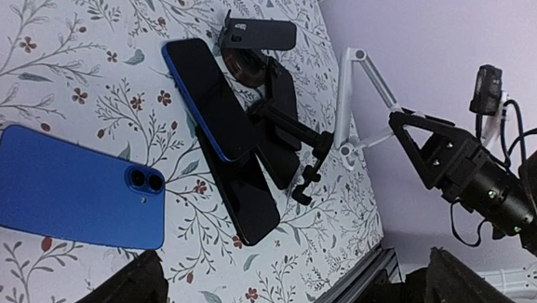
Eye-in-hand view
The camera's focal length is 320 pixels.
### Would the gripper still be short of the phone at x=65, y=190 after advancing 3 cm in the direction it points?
yes

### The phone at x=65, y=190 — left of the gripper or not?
yes

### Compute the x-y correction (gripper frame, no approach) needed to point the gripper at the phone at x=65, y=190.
left: 16.4 cm, down: 4.2 cm

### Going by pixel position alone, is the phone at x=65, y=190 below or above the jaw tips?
above

